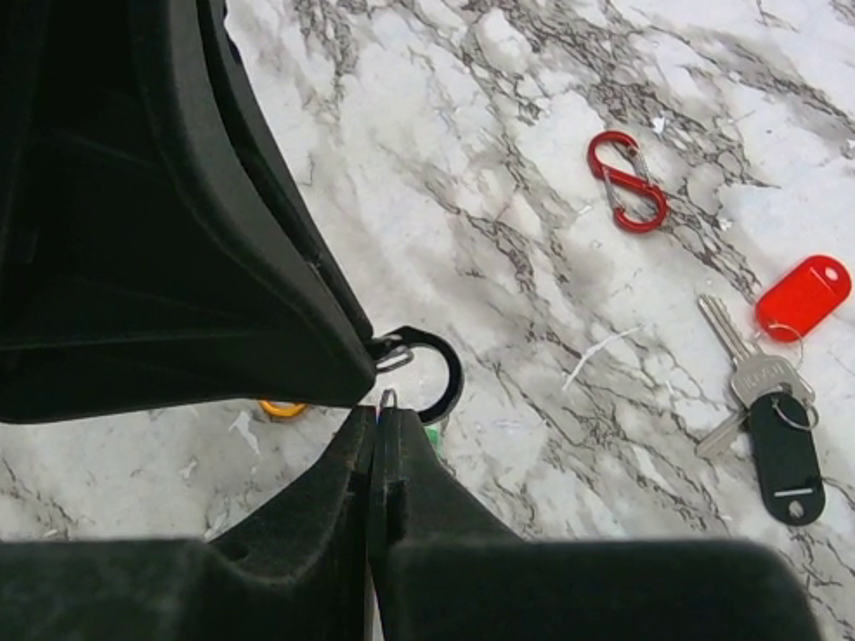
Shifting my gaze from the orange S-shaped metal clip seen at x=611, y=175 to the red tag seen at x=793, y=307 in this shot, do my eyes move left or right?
right
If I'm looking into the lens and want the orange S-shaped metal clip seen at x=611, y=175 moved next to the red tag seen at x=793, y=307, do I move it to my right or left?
left
